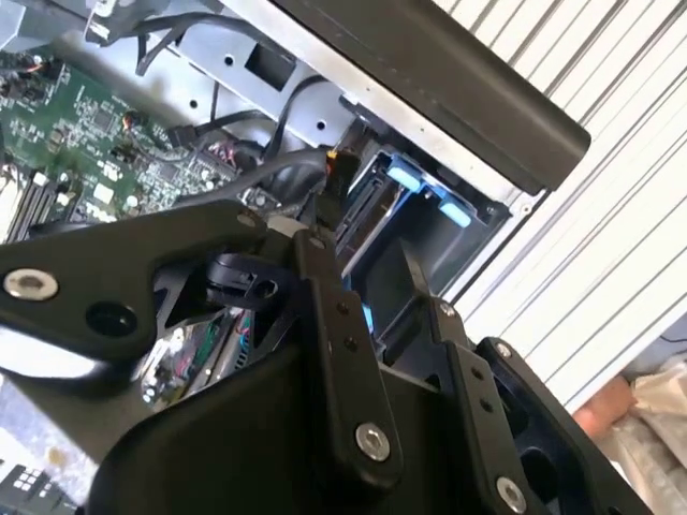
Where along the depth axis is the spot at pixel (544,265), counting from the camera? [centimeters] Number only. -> 38.7
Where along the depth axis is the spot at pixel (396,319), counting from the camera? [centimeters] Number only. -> 12.4
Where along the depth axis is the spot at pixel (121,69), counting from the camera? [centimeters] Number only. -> 31.7
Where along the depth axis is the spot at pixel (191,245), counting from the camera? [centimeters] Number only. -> 8.8
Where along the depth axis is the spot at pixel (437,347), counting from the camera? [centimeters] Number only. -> 10.2
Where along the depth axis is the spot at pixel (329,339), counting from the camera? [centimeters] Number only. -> 8.0
